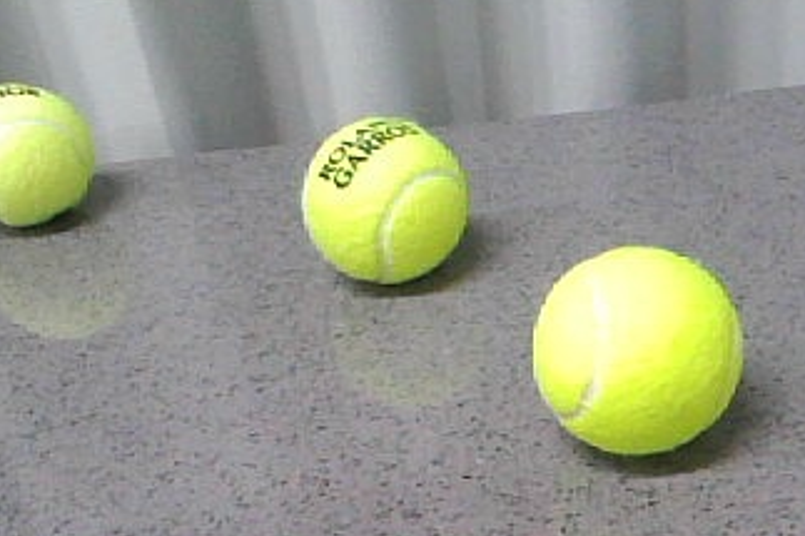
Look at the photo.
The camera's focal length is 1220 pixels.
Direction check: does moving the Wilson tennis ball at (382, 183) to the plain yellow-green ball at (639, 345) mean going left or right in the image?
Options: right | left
right
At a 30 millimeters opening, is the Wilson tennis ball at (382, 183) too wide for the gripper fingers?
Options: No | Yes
Yes
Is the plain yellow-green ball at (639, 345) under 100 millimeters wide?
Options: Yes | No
Yes
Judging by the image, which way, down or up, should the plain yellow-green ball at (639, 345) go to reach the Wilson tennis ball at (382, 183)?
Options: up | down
up
